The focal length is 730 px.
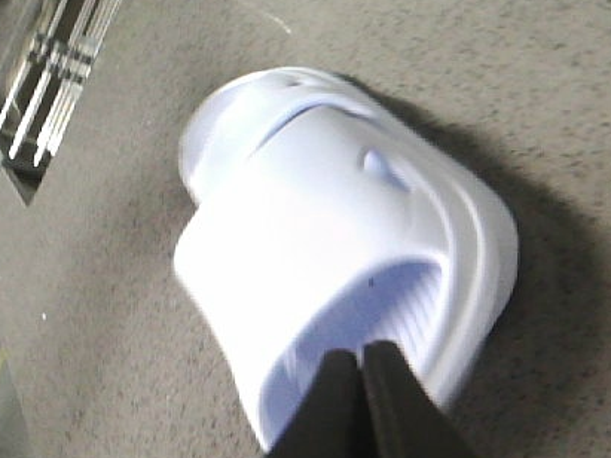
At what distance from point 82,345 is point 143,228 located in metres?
0.103

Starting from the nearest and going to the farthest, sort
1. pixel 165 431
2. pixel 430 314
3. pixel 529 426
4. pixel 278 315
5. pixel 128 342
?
1. pixel 430 314
2. pixel 278 315
3. pixel 529 426
4. pixel 165 431
5. pixel 128 342

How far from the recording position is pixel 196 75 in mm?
585

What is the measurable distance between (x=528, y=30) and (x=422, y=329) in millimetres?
163

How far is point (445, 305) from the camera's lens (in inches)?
7.70

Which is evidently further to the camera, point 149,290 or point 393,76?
point 149,290

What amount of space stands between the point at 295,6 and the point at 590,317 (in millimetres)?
322

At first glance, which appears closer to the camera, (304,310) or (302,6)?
(304,310)

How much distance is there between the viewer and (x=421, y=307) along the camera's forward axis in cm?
20.5

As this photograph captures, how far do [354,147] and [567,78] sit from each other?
9.4 cm

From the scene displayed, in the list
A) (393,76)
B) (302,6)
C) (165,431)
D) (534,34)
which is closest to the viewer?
(534,34)

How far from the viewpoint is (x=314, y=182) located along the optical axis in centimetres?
23.8

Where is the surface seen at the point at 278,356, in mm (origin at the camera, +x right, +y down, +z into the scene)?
(-8, 37, 217)

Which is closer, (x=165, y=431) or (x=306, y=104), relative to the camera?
(x=306, y=104)

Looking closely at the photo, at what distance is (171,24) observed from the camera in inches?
26.44

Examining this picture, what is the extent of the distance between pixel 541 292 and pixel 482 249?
2.26 inches

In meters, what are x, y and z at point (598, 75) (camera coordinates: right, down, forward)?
(0.109, -0.057, 0.264)

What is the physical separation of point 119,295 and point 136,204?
77 mm

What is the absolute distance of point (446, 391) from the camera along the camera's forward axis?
0.631 ft

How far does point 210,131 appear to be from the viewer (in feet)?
1.348

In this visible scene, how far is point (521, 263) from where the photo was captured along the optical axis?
26.5 cm

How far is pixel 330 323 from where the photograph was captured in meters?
0.215

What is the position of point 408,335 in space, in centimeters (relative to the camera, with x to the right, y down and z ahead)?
(2.9, 3.0, 20.2)
